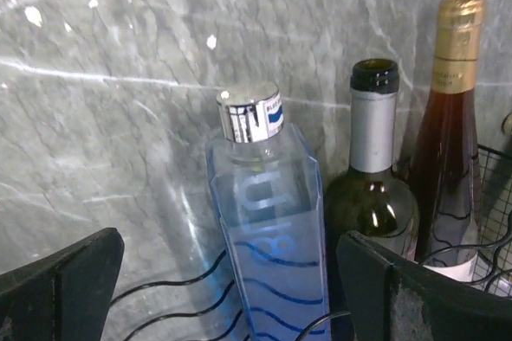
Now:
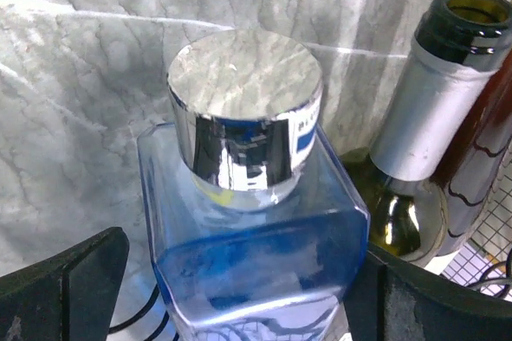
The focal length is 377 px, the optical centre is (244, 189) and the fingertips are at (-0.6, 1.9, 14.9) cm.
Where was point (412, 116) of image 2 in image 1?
[361, 129]
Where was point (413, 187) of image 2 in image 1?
[381, 177]
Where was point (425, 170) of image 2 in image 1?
[381, 163]
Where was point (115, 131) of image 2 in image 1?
[194, 146]
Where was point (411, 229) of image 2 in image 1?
[389, 216]
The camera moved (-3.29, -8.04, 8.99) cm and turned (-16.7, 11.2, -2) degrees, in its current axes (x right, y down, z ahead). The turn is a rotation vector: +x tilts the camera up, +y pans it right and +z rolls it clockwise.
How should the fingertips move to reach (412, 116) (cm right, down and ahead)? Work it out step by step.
Match in image 1: (361, 129)
Lens distortion: small
Corrected for the turn = (361, 129) rotated by (16.7, -11.2, 2) degrees = (294, 16)
Parallax in x = 294 − 412 = -118 px
Pixels from centre = 294 − 244 = 50 px
Depth = (focal length × move right − pixels from centre × move ahead) ÷ parallax = (377 × (-3.29) − 50 × 8.99) ÷ (-118) = (-1240.33 − 449.5) ÷ (-118) = -1689.83 ÷ (-118) = 14.3 cm
Right of the camera = (x − centre x) × depth ÷ focal length = (412 − 244) × 14.3 ÷ 377 = 6.4 cm
Down from the camera = (y − centre y) × depth ÷ focal length = (116 − 189) × 14.3 ÷ 377 = -2.8 cm
From the fingertips = (right, down, depth) − fingertips = (6.4, -2.8, 14.3) − (-0.6, 1.9, 14.9) = (7.0, -4.7, -0.6) cm
Between the fingers? no
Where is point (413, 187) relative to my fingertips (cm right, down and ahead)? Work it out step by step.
Match in image 1: (381, 177)
Lens distortion: small
Corrected for the turn = (381, 177) rotated by (16.7, -11.2, 2) degrees = (309, 70)
Parallax in y = 70 − 187 = -117 px
Pixels from centre = 70 − 189 = -119 px
Depth = (focal length × move down − pixels from centre × move ahead) ÷ parallax = (377 × (-8.04) − (-119) × 8.99) ÷ (-117) = (-3031.08 − (-1069.81)) ÷ (-117) = -1961.27 ÷ (-117) = 16.8 cm
Right of the camera = (x − centre x) × depth ÷ focal length = (413 − 244) × 16.8 ÷ 377 = 7.5 cm
Down from the camera = (y − centre y) × depth ÷ focal length = (187 − 189) × 16.8 ÷ 377 = -0.1 cm
From the fingertips = (right, down, depth) − fingertips = (7.5, -0.1, 16.8) − (-0.6, 1.9, 14.9) = (8.1, -2.0, 1.9) cm
Between the fingers? no
